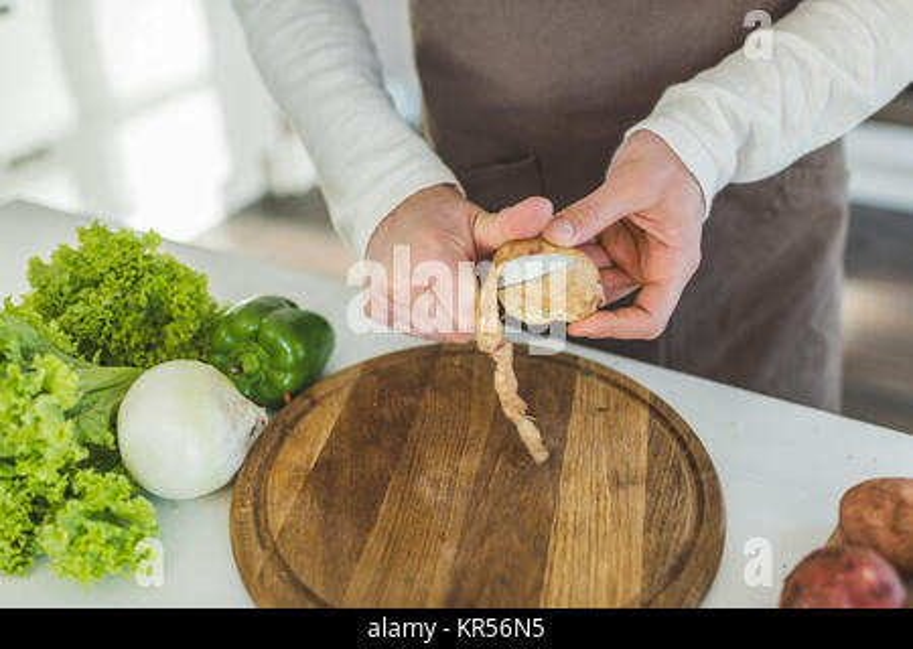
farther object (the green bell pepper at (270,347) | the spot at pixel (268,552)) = green bell pepper at (270,347)
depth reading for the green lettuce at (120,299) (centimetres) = 87.7
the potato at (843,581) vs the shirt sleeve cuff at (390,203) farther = shirt sleeve cuff
